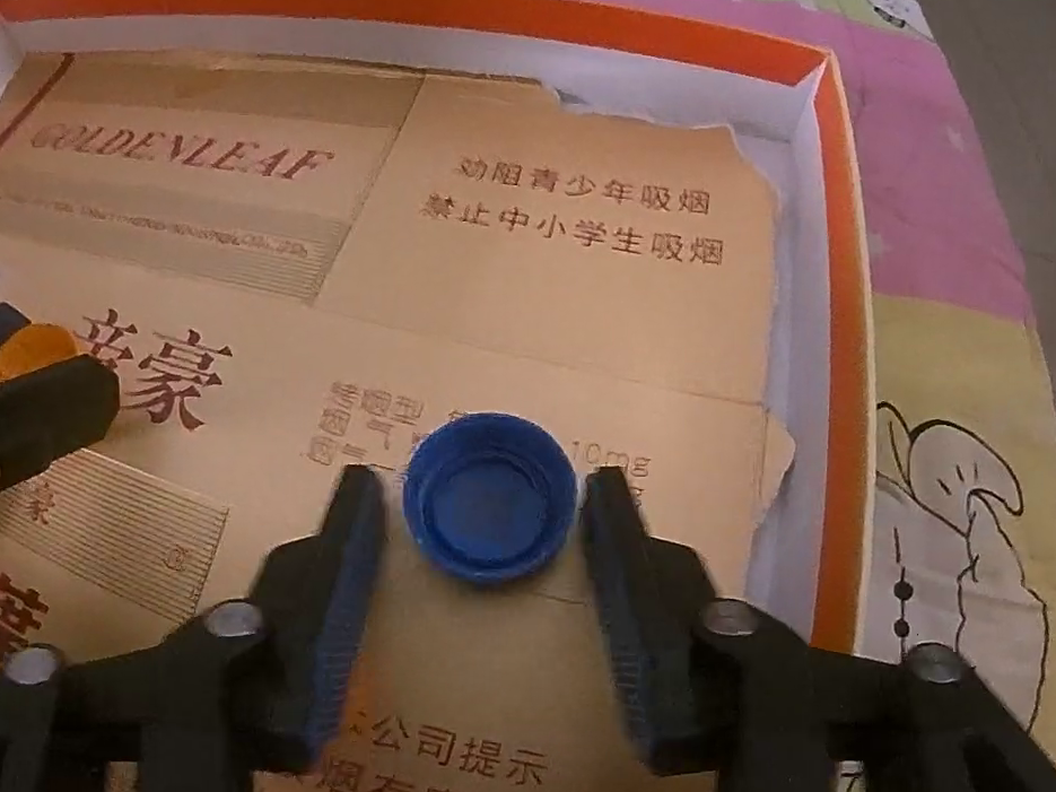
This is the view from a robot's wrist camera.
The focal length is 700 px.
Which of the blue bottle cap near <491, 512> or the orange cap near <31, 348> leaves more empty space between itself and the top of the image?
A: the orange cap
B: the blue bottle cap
B
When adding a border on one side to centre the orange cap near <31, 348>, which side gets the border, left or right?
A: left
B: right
A
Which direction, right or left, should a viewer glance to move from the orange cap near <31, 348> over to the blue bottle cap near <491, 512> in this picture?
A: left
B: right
B
